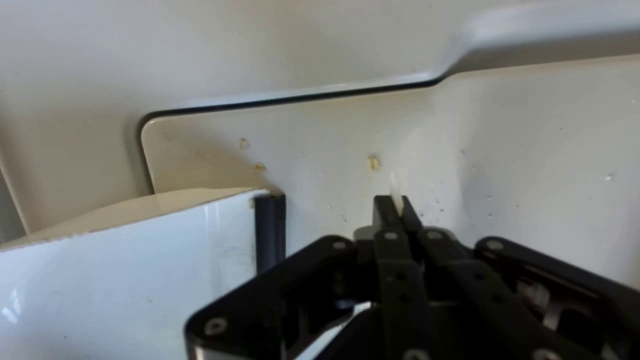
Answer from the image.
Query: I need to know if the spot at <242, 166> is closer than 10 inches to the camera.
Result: Yes.
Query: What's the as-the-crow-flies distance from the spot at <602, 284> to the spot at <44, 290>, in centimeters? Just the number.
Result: 29.7
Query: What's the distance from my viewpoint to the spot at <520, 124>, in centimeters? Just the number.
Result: 20.3
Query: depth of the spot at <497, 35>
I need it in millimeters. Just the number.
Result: 198
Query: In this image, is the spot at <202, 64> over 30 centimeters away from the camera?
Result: No.
